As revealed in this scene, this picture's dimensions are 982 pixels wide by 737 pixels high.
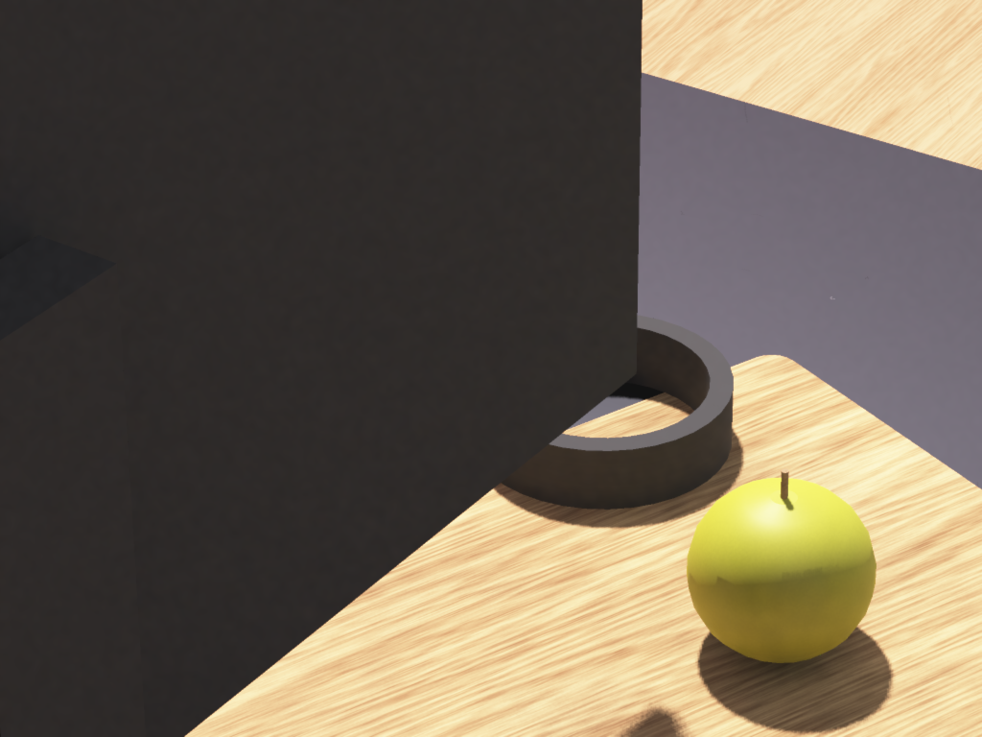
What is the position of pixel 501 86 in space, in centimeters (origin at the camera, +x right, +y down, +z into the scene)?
(0.3, -8.1, 118.3)

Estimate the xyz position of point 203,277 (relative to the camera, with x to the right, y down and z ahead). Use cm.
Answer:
(-7.6, -2.4, 108.4)

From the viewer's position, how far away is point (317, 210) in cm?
112.1

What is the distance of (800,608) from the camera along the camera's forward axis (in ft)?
4.277

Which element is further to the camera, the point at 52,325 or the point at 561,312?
the point at 561,312

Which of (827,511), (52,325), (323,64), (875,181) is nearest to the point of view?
(52,325)

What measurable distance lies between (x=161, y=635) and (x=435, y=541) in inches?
11.34

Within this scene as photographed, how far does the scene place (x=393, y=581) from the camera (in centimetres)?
137.8

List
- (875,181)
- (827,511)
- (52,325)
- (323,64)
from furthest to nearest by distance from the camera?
1. (875,181)
2. (827,511)
3. (323,64)
4. (52,325)

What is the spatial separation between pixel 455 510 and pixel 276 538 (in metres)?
0.096

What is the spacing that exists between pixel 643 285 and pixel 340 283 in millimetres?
414

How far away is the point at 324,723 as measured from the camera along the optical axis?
1310 millimetres

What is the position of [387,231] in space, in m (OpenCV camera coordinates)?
(-0.029, -0.039, 1.155)

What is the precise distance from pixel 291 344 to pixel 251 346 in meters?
0.019

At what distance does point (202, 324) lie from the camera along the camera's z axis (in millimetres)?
1090

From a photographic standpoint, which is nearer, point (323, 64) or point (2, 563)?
point (2, 563)

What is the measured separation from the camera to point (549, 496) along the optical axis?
141.6cm

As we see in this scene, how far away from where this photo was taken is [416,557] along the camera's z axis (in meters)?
1.390

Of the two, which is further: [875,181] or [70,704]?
[875,181]

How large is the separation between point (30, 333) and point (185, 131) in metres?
0.098

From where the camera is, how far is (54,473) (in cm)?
100.6

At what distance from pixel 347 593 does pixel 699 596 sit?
0.165 metres

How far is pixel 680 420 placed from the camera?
141.8 cm
